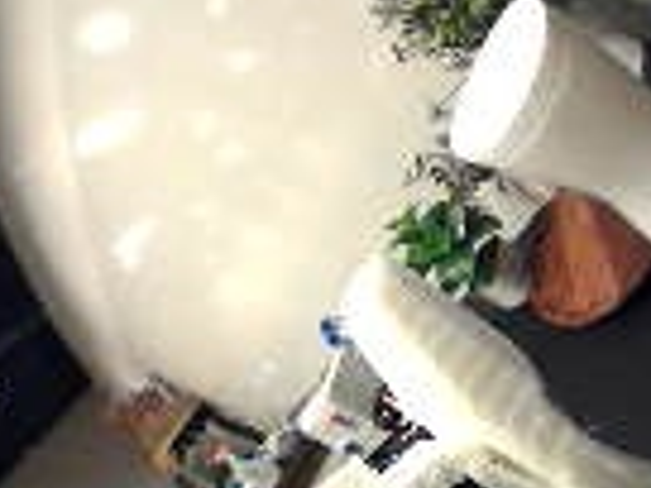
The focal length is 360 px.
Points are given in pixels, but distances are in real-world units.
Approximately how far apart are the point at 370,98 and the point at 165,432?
8.350ft

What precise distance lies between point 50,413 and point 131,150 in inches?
256.79

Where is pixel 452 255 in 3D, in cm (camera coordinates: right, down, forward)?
(16.9, 2.1, 48.3)

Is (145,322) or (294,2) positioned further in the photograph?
(145,322)

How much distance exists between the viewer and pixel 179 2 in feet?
2.116

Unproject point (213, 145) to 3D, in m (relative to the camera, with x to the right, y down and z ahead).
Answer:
(-0.289, -0.241, 0.882)

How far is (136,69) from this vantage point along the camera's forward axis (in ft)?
2.712

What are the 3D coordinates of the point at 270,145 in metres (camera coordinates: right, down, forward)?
(-0.127, -0.220, 0.806)

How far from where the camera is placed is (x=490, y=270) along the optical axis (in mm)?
469

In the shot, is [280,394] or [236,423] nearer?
[280,394]

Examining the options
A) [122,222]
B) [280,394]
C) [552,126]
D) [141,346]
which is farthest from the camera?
[141,346]

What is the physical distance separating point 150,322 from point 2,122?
1.423m

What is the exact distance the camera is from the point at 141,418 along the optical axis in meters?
2.340

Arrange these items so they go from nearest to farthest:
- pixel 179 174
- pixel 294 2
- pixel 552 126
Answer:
pixel 552 126 → pixel 294 2 → pixel 179 174

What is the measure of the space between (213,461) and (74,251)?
139.1 centimetres

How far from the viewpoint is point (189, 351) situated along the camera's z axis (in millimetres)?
1937

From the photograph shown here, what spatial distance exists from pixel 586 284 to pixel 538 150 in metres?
0.351

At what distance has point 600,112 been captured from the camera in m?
0.071

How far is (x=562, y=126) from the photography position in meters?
0.074

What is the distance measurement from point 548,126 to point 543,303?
1.335ft

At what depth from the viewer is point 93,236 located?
5.373 ft

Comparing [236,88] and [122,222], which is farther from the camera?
[122,222]

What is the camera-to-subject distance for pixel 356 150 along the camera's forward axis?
0.723 metres
